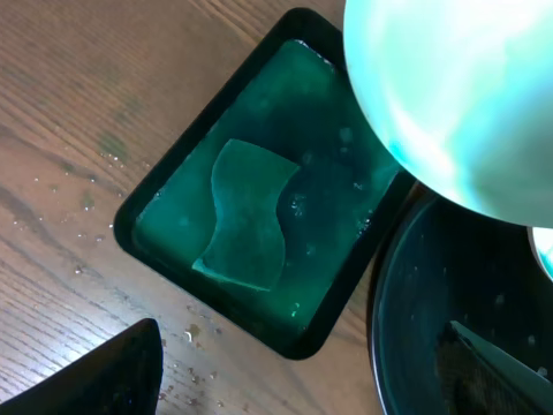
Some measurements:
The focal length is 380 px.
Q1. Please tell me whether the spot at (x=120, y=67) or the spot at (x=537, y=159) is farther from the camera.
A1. The spot at (x=120, y=67)

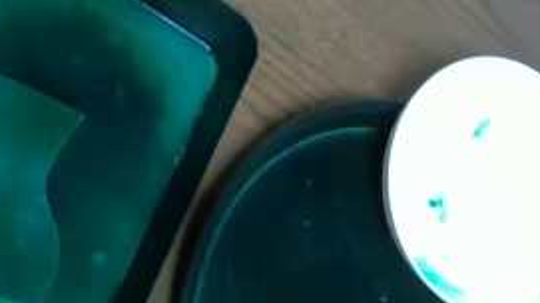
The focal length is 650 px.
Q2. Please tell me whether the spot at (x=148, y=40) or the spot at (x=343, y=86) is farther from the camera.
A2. The spot at (x=343, y=86)

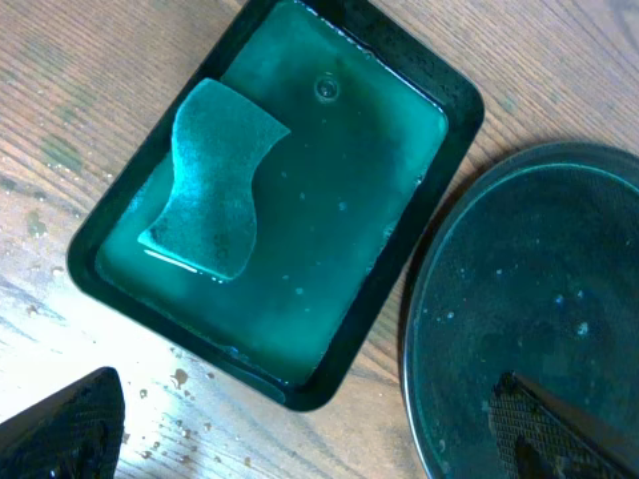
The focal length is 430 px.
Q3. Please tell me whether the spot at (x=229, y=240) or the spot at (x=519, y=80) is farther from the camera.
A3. The spot at (x=519, y=80)

